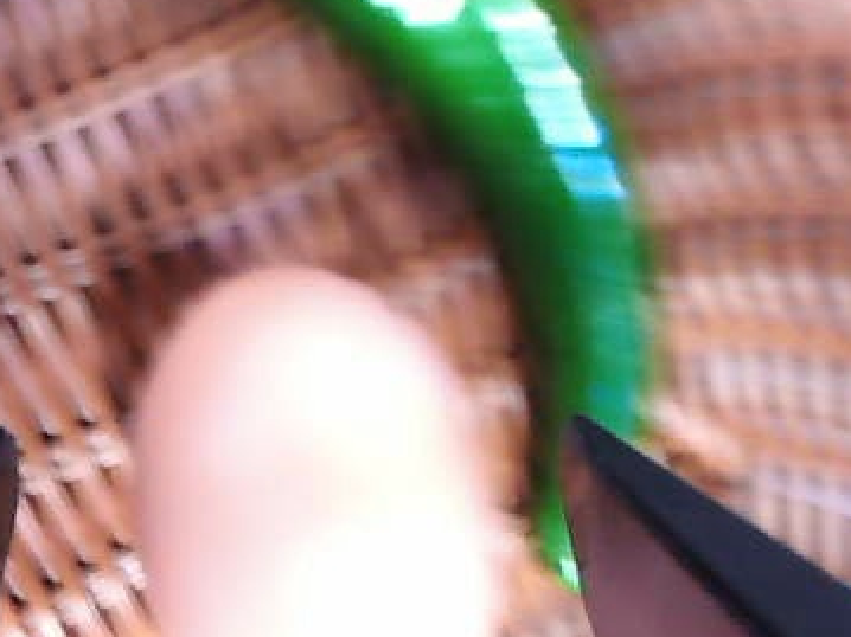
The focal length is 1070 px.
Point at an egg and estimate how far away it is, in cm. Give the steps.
Location: (318, 533)
Opposite edges: (138, 543), (487, 485)
Apparent span = sqrt((487 - 138)^2 + (543 - 485)^2) = 354 px
Physical span: about 4.2 cm
Depth = focal length * physical span / apparent span = 1070 * 4.2 / 354 = 12.7 cm
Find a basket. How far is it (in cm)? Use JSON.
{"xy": [67, 119], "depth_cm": 14.6}
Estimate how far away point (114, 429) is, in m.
0.152
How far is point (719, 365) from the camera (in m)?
0.159
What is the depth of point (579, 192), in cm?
13.4
